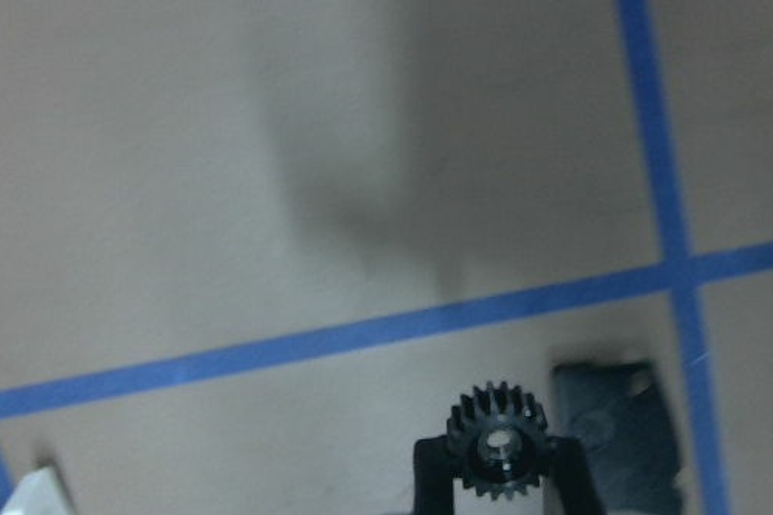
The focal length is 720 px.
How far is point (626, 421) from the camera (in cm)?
24.0
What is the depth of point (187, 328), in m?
0.236
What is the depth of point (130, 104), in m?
0.221
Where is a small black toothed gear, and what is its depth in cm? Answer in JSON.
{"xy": [497, 427], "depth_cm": 14.7}
